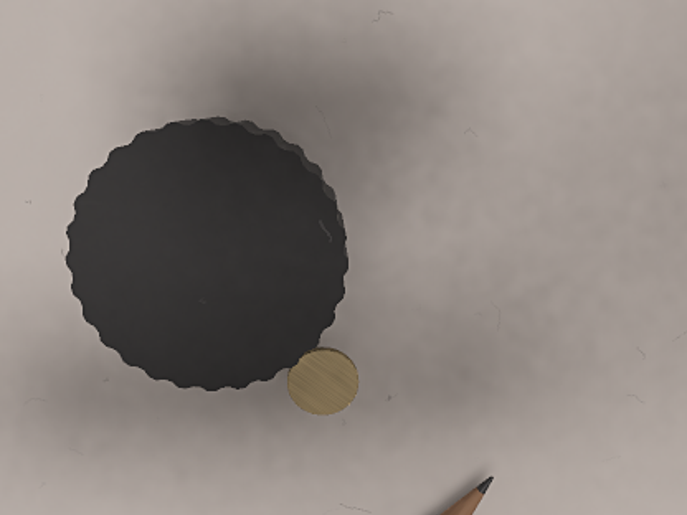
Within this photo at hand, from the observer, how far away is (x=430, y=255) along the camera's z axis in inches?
5.97

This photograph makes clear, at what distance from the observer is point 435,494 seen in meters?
0.17

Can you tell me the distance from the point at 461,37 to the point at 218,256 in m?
0.08

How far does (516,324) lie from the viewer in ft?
0.52

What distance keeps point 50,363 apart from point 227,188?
7.4 centimetres

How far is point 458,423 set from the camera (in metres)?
0.16

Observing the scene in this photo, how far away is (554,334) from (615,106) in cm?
6.0

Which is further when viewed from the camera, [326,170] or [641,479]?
[641,479]

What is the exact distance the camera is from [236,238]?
12.8 cm

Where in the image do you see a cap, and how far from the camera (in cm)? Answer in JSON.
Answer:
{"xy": [208, 253], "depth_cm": 12.8}

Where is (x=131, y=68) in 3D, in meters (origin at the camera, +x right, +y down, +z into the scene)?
(-0.050, -0.045, 0.137)

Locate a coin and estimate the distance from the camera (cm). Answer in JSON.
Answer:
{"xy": [322, 382], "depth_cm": 15.7}

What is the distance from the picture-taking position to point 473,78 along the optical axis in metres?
0.14

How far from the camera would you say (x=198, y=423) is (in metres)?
0.16

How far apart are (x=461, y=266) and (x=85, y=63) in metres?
0.10

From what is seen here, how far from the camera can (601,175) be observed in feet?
0.49

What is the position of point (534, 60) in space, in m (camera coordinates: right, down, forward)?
(0.045, -0.047, 0.140)
